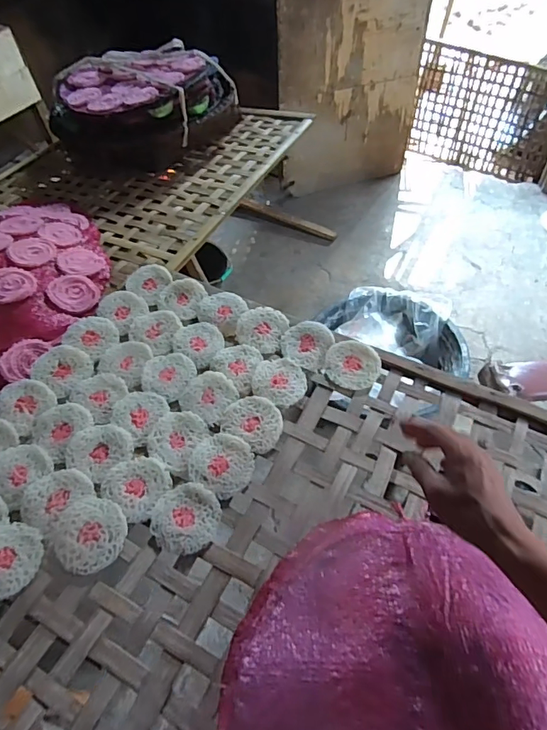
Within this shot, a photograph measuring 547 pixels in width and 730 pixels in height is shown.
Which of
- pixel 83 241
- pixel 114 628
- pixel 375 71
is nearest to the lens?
pixel 114 628

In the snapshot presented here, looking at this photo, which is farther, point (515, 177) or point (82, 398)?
point (515, 177)

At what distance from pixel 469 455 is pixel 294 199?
6.816 feet

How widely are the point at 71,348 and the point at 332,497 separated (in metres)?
0.41

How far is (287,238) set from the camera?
220.1 cm

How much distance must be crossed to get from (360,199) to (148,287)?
73.15 inches

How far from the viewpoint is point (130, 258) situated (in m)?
0.85

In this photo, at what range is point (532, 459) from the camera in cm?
59.4

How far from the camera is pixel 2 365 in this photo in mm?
673

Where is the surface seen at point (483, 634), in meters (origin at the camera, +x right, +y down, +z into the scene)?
(0.191, 0.242, 0.457)

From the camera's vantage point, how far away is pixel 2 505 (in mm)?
564

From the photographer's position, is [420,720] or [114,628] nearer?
[420,720]

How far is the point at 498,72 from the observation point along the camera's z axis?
80.38 inches

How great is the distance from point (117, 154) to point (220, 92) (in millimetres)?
295

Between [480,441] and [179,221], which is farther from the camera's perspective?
[179,221]

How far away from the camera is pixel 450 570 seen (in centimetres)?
49.6

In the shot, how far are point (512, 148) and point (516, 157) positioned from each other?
0.169ft

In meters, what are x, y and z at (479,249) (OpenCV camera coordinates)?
(0.903, -0.512, 2.028)

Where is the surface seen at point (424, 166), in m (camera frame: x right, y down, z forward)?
(0.792, -1.044, 2.379)

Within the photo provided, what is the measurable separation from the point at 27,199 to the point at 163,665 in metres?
0.91

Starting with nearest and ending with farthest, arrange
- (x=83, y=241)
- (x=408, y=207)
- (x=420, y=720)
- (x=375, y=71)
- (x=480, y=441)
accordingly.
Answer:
(x=420, y=720) < (x=480, y=441) < (x=83, y=241) < (x=375, y=71) < (x=408, y=207)

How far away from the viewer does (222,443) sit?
61.1 cm

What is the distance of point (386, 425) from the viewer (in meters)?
0.63
